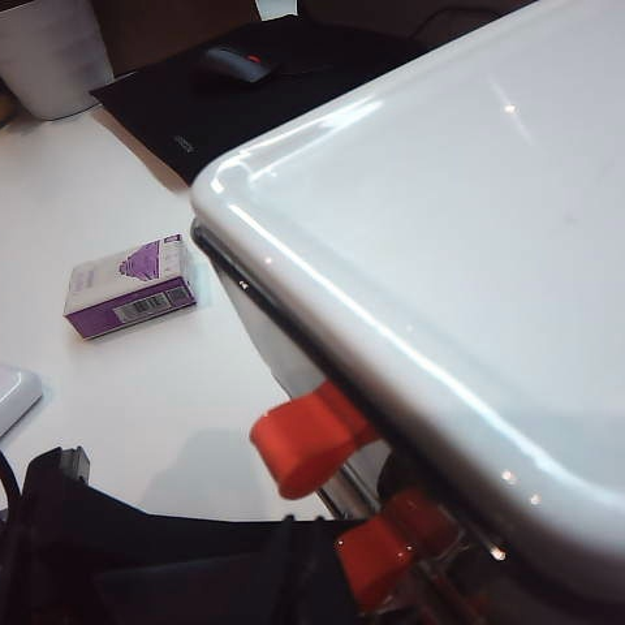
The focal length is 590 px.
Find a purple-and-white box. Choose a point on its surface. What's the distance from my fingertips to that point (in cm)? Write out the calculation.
Where the fingertips would meet: pixel (306, 541), depth ≈ 9.6 cm
Purple-and-white box: pixel (129, 287), depth ≈ 36.4 cm
Ahead = object depth - fingertip depth = 36.4 - 9.6 = 26.8 cm
Right of the fingertips ≈ -13.3 cm
Down from the fingertips ≈ -5.1 cm
Straight-line distance = sqrt(ahead^2 + right^2 + down^2) = sqrt(26.8^2 + (-13.3)^2 + (-5.1)^2) = 30.4 cm
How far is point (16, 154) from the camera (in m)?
0.703
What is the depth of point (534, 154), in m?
0.115
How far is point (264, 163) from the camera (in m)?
0.137
